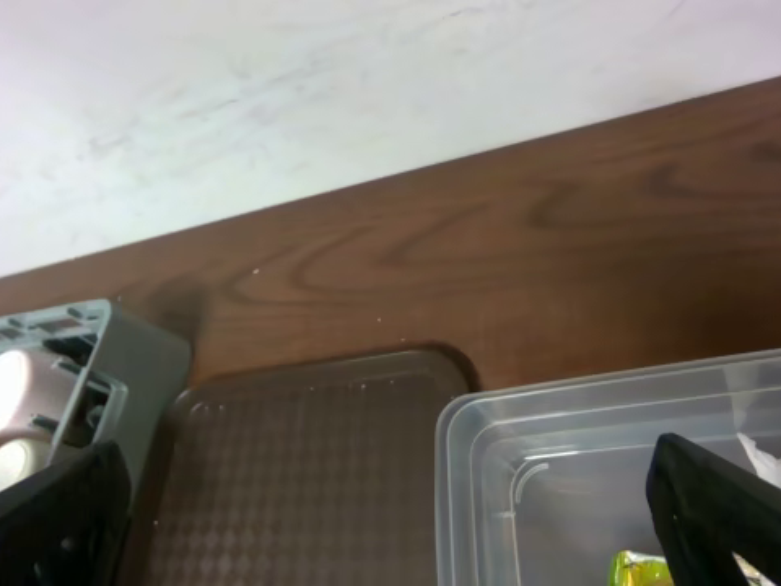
**Where does the tub at (545, 427) sit, left or right, with respect to the gripper?**
Right.

**How far in front of the end effector tip, along its axis, is the tub at (545, 427)? A rough figure will do.**
17 centimeters.

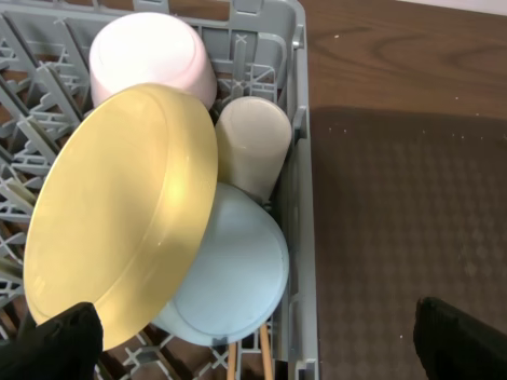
**Where does the round yellow plate at (122, 205) sit, left or right, with respect to the gripper?**
Left.

**How far in front of the end effector tip, along its axis, is the round yellow plate at (122, 205)? A rough figure will do.**
10 centimeters.

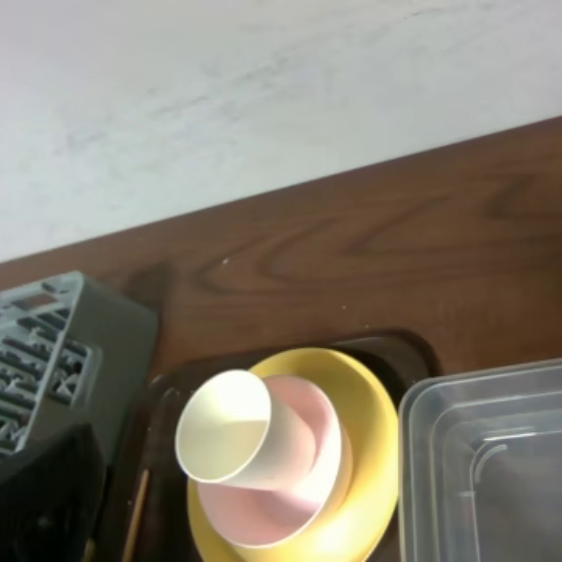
**Where does the cream cup at (230, 430) sit, left or right, with respect to the gripper?**
Left.

**How far in front of the end effector tip, along its axis, is the cream cup at (230, 430)? A rough figure will do.**
20 centimeters.

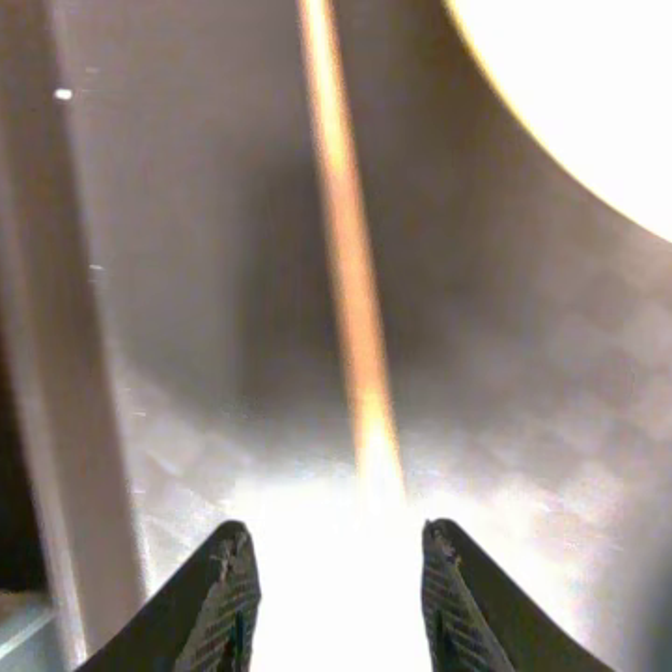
**How far in front of the end effector tip, along its axis, is the chopstick at (348, 243)? A rough figure will do.**
6 centimeters.

